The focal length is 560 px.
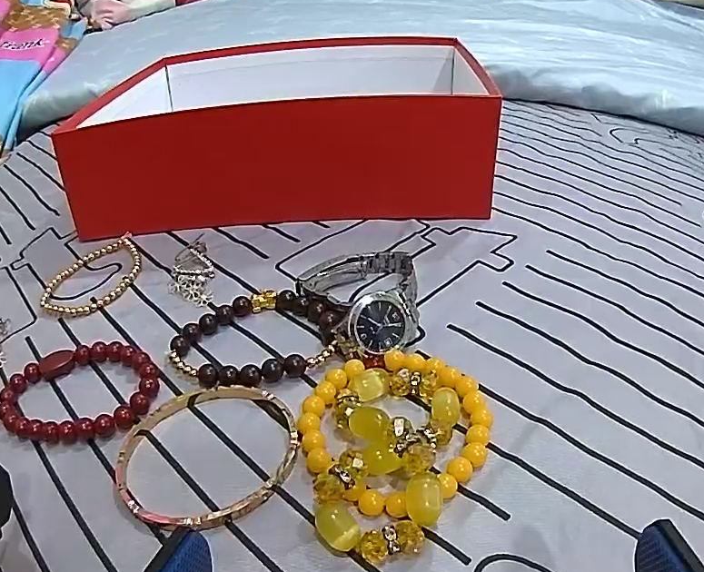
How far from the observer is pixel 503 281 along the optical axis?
9.36 inches

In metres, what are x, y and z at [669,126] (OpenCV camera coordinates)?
(0.282, -0.158, 0.445)

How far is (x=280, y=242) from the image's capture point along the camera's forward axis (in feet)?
0.90

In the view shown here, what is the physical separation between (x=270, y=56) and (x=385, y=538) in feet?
1.25

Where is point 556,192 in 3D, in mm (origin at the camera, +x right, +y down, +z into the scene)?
(116, -57, 308)

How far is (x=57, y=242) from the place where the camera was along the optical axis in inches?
11.92

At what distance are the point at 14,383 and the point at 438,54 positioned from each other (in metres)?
0.36

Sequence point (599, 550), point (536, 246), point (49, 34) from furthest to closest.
point (49, 34) → point (536, 246) → point (599, 550)

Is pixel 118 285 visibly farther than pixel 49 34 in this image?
No

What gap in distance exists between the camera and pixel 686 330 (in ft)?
0.67

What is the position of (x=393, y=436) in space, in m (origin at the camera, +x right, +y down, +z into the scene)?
(0.011, 0.041, 0.152)

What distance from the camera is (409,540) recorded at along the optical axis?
13.6 cm

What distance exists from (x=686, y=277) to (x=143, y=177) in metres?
0.27

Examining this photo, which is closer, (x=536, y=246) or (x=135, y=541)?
(x=135, y=541)

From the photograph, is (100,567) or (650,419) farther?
(650,419)

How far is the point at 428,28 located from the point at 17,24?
59.3cm

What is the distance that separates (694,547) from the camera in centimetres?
12.6

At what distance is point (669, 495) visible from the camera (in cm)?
14.2

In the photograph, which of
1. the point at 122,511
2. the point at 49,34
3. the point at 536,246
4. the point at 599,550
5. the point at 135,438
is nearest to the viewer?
the point at 599,550

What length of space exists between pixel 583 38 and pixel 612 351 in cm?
58.6

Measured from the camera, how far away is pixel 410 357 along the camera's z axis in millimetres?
196

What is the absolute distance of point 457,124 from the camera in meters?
0.26
